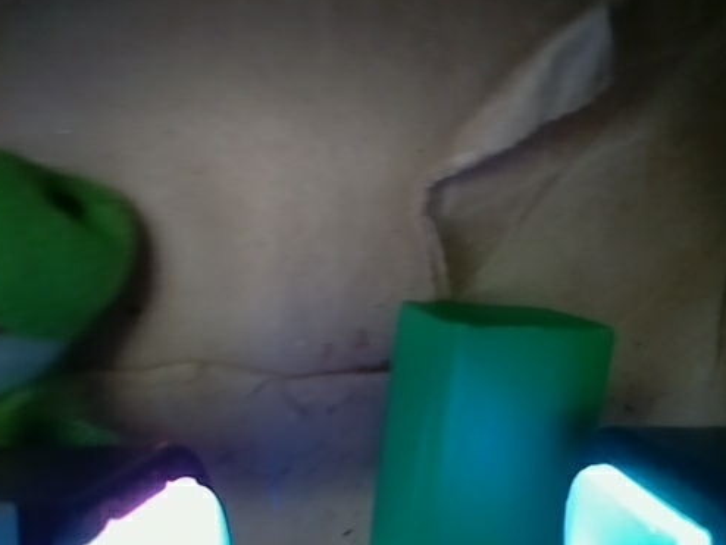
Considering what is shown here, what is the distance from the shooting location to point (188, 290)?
81 mm

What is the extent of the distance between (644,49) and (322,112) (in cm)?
6.3

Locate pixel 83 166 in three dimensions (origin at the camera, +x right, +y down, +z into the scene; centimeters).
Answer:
(-4.5, -1.7, 7.8)

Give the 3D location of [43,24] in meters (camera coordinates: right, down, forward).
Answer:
(-0.052, -0.041, 0.078)

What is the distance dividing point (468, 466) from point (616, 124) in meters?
0.070

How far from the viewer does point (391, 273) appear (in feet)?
0.282

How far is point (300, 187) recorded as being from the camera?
83mm

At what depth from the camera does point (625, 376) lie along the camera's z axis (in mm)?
91

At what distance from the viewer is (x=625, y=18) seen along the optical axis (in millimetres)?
89

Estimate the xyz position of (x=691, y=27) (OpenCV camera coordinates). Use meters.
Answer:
(0.064, -0.048, 0.090)

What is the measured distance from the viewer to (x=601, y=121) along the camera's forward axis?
0.297ft

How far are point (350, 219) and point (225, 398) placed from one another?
3.8 centimetres

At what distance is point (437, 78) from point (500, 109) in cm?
1.3

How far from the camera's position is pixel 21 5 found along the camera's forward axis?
0.253 feet

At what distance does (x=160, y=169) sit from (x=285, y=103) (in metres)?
0.023

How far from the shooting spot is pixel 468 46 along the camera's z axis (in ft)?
0.283

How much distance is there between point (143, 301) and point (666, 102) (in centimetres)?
10.3

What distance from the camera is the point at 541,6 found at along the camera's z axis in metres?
0.087
